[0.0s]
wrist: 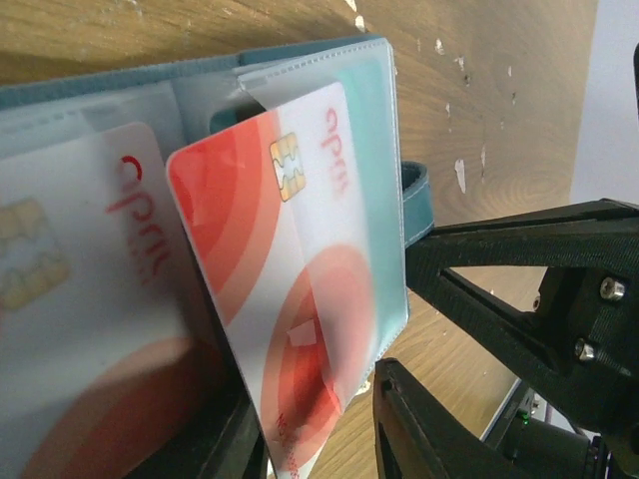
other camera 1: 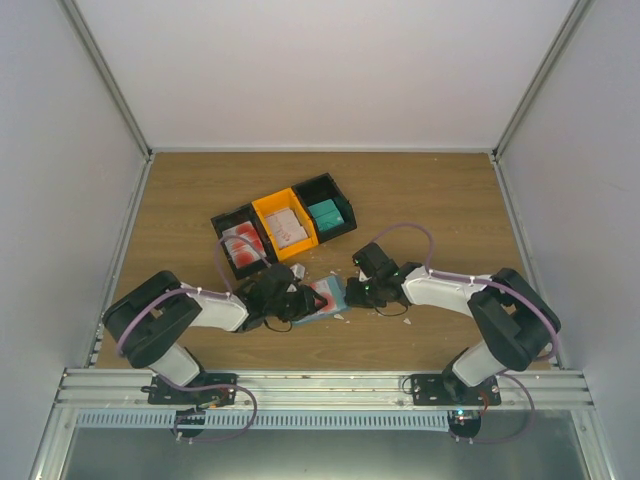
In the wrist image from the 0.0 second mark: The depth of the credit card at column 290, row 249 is 8cm.
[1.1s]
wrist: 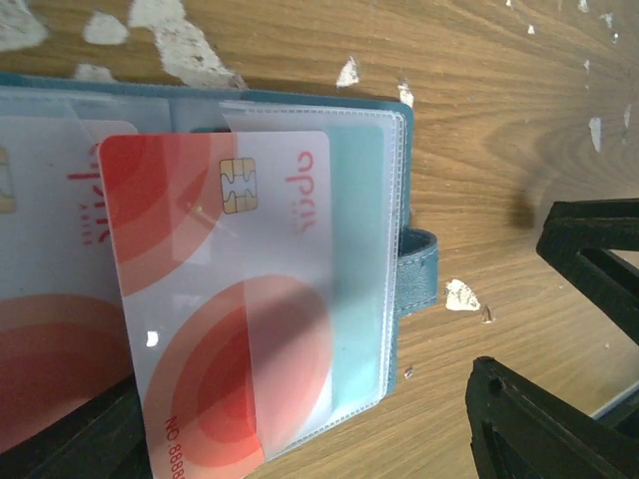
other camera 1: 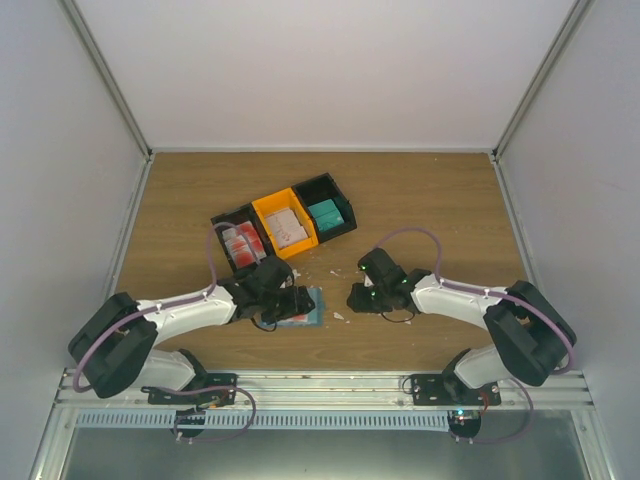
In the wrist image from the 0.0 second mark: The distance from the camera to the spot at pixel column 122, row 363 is 6cm.
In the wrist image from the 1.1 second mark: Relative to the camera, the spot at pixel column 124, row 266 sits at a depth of 7cm.
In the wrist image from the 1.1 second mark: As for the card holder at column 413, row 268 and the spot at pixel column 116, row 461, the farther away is the card holder at column 413, row 268.
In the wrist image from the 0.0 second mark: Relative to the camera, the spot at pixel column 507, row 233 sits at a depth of 13cm.
